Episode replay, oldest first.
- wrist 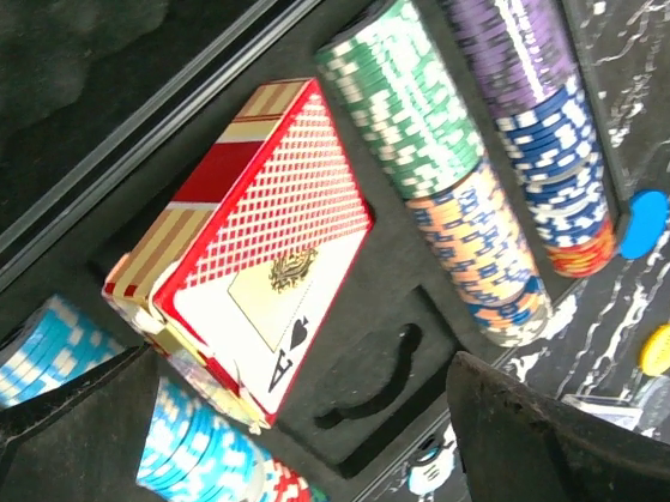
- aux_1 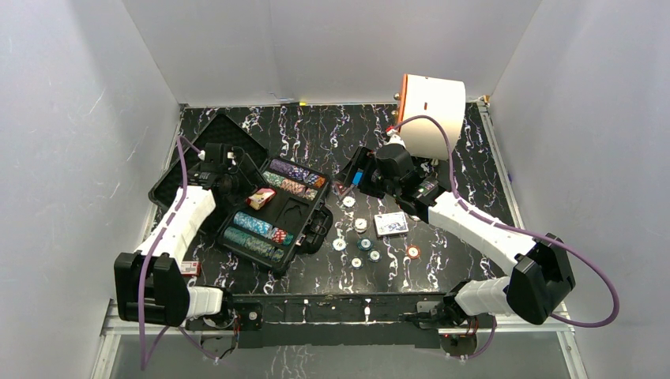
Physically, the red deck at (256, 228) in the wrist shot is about 90 millimeters in length.
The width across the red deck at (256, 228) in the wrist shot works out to 63 millimeters.
